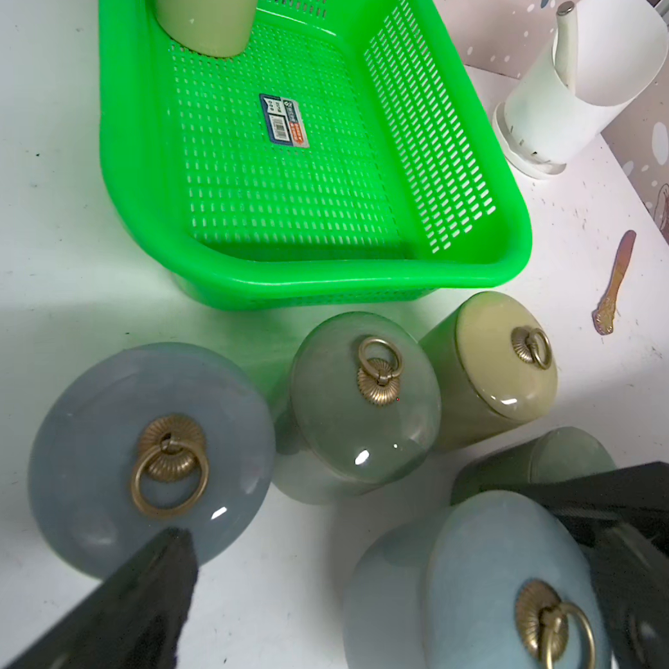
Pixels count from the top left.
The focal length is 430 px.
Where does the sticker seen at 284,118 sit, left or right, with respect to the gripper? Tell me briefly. I'm going with left.
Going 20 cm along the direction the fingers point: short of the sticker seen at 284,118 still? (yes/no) yes
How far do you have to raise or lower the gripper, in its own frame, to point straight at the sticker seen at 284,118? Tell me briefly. Go 4.8 cm up.
